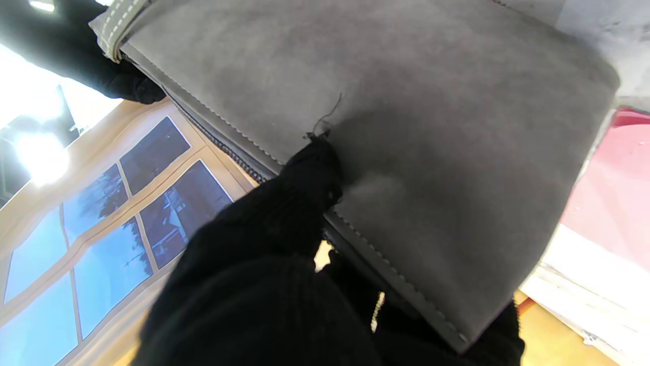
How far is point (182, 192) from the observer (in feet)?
2.346

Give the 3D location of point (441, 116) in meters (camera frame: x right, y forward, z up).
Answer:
(0.054, 0.126, 0.032)

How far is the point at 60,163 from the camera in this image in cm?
95.0

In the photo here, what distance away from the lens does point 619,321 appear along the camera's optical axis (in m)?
0.289

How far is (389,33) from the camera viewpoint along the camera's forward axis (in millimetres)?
144

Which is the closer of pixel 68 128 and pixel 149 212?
pixel 149 212

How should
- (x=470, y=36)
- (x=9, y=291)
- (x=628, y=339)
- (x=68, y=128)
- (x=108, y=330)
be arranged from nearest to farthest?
(x=470, y=36) → (x=628, y=339) → (x=108, y=330) → (x=9, y=291) → (x=68, y=128)

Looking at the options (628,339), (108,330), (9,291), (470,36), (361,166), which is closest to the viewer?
(361,166)

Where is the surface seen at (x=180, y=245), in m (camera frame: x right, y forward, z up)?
(-0.326, 0.628, -0.136)

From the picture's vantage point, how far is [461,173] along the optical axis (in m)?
0.115

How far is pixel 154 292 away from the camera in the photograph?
1.908ft

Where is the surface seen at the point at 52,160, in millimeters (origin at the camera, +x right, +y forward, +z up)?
(-968, 976, 88)

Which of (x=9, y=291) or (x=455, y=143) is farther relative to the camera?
(x=9, y=291)

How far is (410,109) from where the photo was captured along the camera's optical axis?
128 mm

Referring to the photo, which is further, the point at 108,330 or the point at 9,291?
the point at 9,291

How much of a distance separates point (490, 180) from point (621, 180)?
13.7 cm

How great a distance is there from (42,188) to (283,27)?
1.192 m

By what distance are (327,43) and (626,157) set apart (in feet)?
0.619

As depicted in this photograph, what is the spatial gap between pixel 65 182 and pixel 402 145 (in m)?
1.159

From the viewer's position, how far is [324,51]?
143 millimetres

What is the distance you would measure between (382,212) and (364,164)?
22mm

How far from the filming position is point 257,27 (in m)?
0.153

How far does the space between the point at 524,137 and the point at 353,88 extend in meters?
0.080
